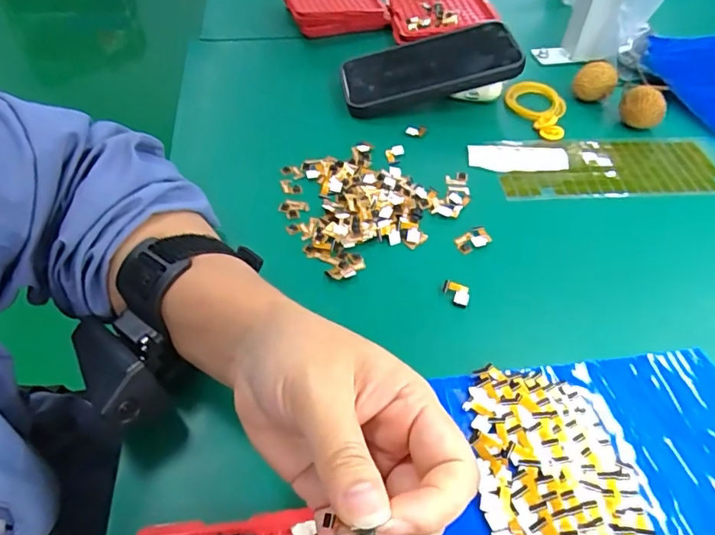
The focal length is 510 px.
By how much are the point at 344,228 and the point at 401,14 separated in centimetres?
31.0

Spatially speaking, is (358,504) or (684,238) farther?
(684,238)

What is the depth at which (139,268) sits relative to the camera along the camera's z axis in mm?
249

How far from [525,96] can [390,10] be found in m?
0.179

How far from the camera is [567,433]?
0.276 m

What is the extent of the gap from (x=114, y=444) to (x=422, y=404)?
26.9cm

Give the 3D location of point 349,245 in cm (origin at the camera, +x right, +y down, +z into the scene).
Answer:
(-0.6, -1.6, 35.4)

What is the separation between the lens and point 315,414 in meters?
0.175

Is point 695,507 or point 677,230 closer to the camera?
point 695,507

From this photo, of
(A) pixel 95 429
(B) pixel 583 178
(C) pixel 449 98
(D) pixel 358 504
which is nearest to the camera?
(D) pixel 358 504

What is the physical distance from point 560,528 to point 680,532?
0.191 feet

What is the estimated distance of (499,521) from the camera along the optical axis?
0.809 feet

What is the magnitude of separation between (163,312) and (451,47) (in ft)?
1.196

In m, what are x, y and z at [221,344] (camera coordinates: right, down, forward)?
(-0.062, 0.035, 0.231)

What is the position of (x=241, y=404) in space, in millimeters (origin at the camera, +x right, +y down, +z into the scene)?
(-51, 60, 221)

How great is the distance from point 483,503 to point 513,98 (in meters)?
0.371

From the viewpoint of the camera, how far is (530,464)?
10.42 inches

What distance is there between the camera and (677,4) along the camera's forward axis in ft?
2.210

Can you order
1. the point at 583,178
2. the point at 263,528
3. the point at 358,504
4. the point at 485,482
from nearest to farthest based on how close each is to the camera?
the point at 358,504 < the point at 263,528 < the point at 485,482 < the point at 583,178

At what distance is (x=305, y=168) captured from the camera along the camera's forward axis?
0.406 meters

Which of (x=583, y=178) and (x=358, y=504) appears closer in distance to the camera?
(x=358, y=504)

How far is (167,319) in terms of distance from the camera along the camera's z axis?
24.7 cm

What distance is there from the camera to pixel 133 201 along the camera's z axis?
0.270 metres
